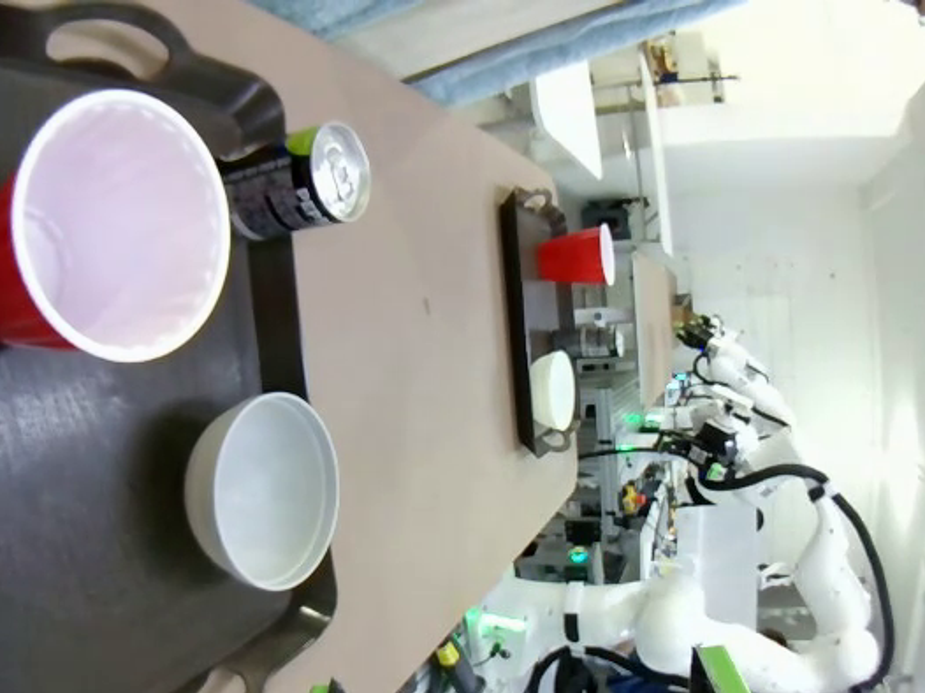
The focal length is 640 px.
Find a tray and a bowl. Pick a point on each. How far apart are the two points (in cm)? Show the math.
Tray: at (83, 611), depth ≈ 28.3 cm
Bowl: at (262, 470), depth ≈ 38.3 cm
Offset in the image plane ≈ 10.2 cm
Depth offset = 38.3 − 28.3 = 10.0 cm
Straight-line distance = √(offset in the image plane² + depth offset²) = √(10.2² + 10.0²) = 14.3 cm
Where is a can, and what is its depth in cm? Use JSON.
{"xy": [310, 180], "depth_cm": 32.6}
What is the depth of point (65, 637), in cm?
26.9
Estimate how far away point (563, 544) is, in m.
3.019
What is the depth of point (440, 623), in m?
0.666
